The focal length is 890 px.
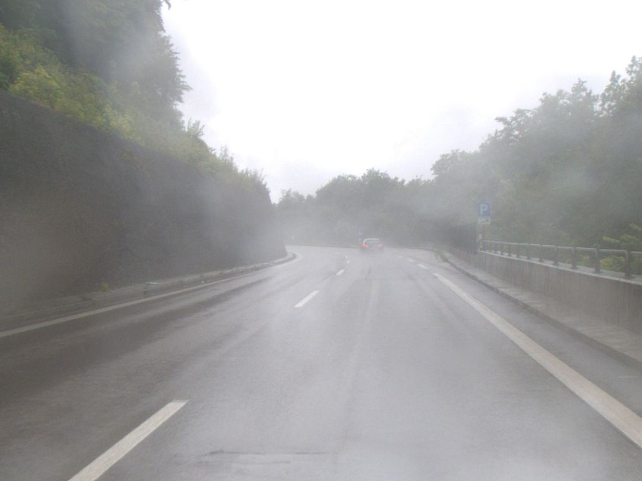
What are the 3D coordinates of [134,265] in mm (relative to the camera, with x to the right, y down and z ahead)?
(-5554, 722, 27250)

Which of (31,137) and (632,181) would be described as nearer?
(31,137)

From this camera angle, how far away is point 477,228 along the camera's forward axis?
125 feet

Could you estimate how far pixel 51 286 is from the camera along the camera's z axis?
68.2ft

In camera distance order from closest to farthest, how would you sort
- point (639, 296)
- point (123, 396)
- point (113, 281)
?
point (123, 396) < point (639, 296) < point (113, 281)

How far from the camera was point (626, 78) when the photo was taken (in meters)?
28.0

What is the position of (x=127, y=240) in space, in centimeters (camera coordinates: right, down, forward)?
(-584, -1, 2765)

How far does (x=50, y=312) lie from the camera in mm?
18158

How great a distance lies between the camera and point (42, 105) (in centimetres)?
2657

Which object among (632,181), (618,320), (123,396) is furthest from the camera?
(632,181)

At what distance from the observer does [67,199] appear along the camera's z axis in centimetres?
2345

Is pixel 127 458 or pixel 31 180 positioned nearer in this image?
pixel 127 458

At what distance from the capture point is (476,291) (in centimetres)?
3818

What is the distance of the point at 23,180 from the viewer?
20887mm

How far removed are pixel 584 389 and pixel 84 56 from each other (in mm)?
71826

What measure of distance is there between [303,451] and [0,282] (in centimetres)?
1285

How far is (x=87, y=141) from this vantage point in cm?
2667

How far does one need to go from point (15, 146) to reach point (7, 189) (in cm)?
166

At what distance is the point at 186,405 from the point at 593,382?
13.7 feet

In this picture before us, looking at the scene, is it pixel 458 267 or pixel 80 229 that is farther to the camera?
pixel 458 267

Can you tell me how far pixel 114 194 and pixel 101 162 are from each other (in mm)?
1006

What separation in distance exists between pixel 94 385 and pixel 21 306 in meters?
8.06

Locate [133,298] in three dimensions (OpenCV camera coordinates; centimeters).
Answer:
(-482, 142, 2358)
